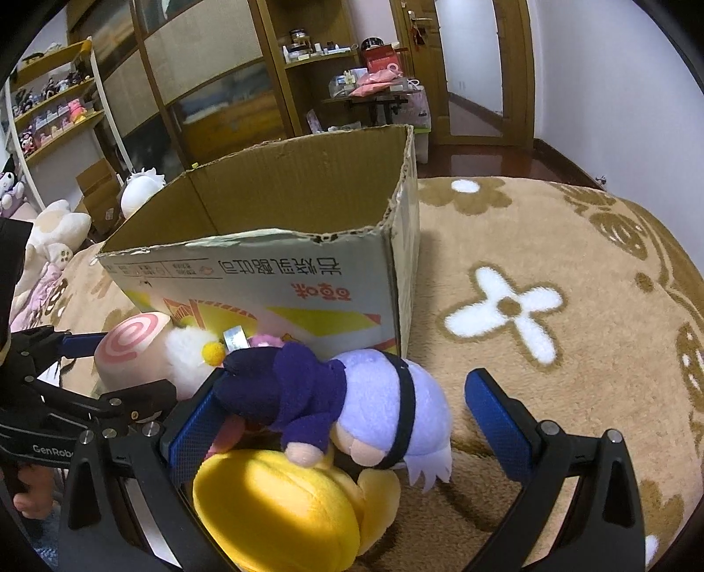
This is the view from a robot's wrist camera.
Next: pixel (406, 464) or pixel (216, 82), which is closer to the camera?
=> Pixel (406, 464).
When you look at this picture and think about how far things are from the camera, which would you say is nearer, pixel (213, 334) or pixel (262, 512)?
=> Pixel (262, 512).
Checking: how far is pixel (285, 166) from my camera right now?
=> 22.0 cm.
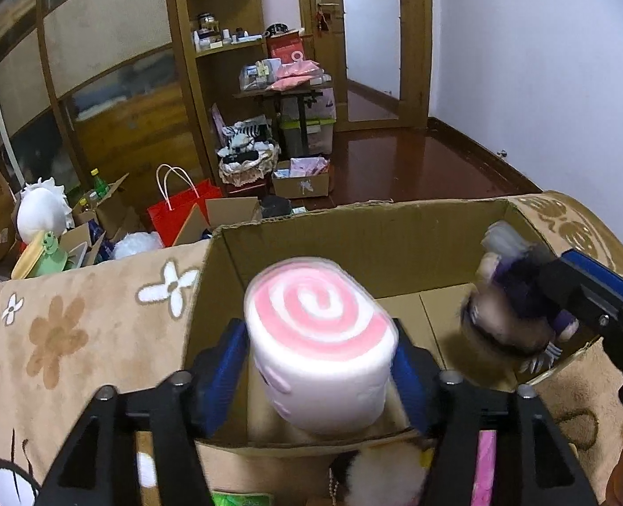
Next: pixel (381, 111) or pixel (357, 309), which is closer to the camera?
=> Pixel (357, 309).
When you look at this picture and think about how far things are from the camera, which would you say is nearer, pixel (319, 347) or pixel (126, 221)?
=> Pixel (319, 347).
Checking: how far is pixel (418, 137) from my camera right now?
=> 177.9 cm.
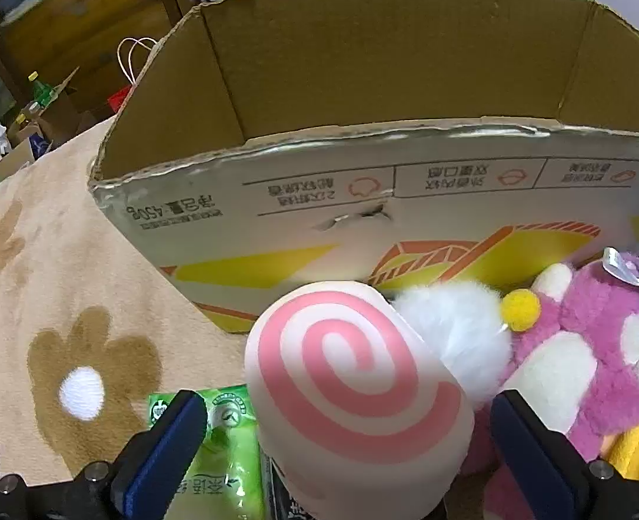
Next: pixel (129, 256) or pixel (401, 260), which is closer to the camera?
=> Pixel (401, 260).
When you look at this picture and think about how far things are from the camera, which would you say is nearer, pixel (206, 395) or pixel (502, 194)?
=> Pixel (502, 194).
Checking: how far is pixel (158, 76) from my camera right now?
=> 12.4 cm.
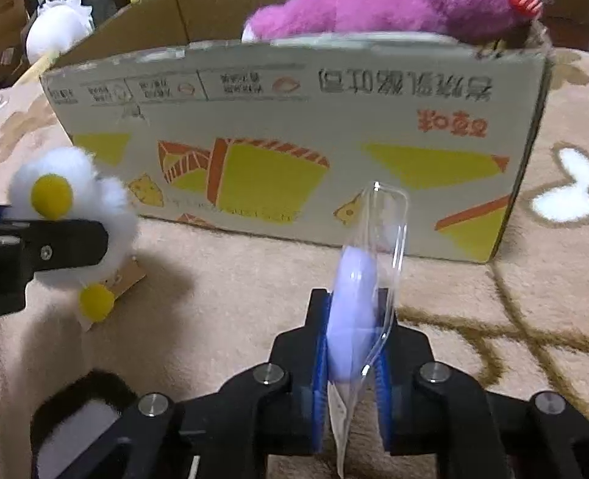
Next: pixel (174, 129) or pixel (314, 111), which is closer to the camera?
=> Pixel (314, 111).
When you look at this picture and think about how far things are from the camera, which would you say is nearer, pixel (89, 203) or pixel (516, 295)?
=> Pixel (89, 203).
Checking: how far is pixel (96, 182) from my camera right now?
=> 13.5 cm.
